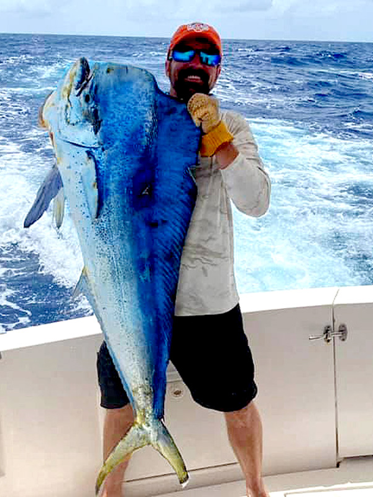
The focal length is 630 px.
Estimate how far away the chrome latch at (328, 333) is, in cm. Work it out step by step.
Edge pixels: (309, 336), (348, 332)
Actual size ≈ 13.0 cm
Apparent size = √((348 - 309)² + (336 - 332)²) = 39 px
Depth = focal length · actual size / apparent size = 630 · 13.0 / 39 = 210.0 cm
